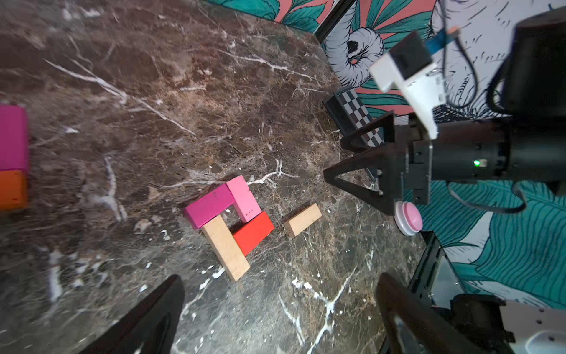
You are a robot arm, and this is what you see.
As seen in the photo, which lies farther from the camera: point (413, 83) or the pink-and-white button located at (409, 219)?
the pink-and-white button located at (409, 219)
